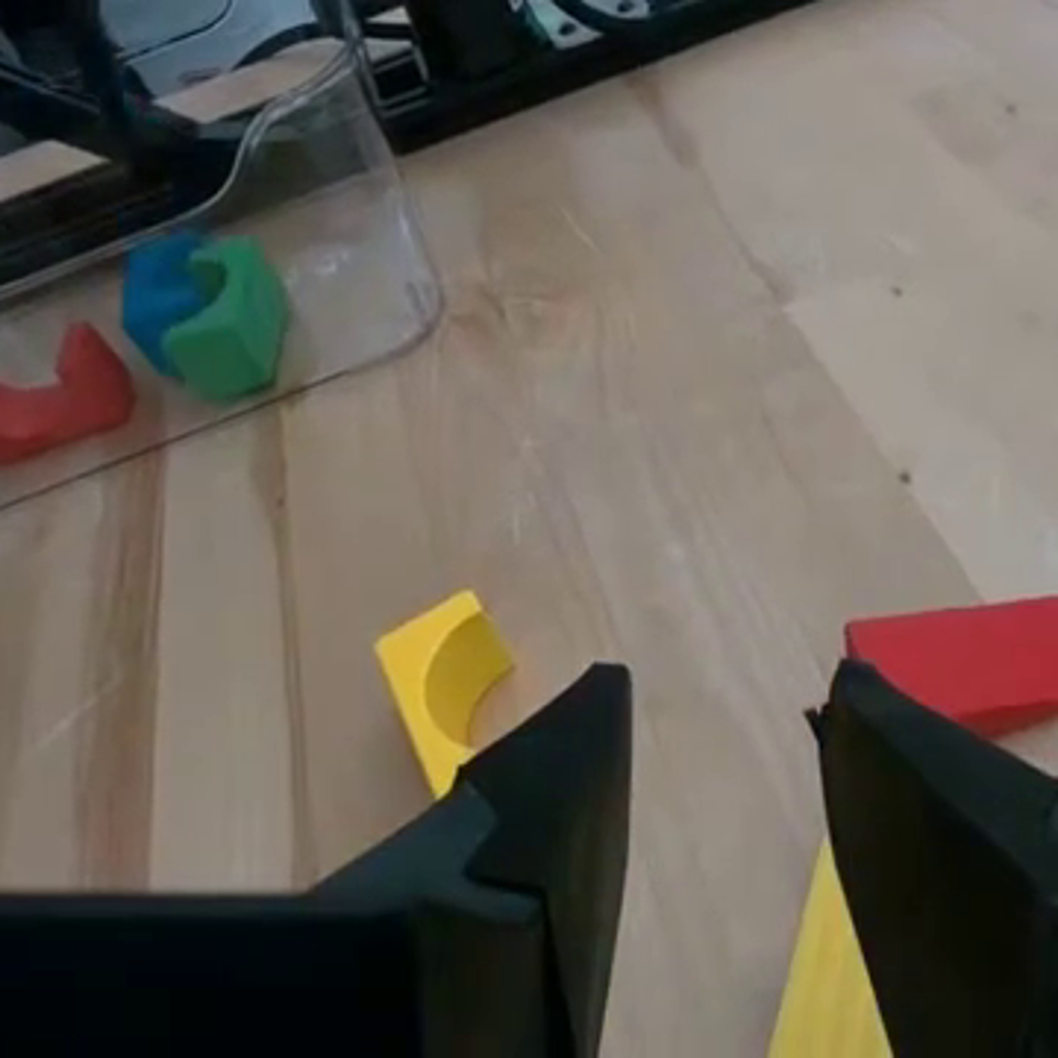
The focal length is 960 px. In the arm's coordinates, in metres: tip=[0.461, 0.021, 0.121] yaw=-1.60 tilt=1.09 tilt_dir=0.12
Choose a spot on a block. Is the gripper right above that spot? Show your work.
Block: at (827, 956)
Spot straight below the gripper: (867, 989)
Offset right in the picture ≈ -0.005 m
Offset up in the picture ≈ 0.003 m
Picture right, in the arm's axes = (cos(yaw), sin(yaw)) = (cos(-1.60), sin(-1.60)) = (-0.029, -1.000)
Picture up, in the arm's axes = (-sin(yaw), cos(yaw)) = (1.000, -0.029)
Move = offset right * picture right + offset up * picture up = -0.005 * (-0.029, -1.000) + 0.003 * (1.000, -0.029) = (0.003, 0.005) m
Target = tip + move = (0.461, 0.021) + (0.003, 0.005) = (0.464, 0.026) m
Distance to move = sqrt(0.003^2 + 0.005^2) = 0.006 m
Lined up (within 0.02 m)? 0.006 < 0.02, so yes
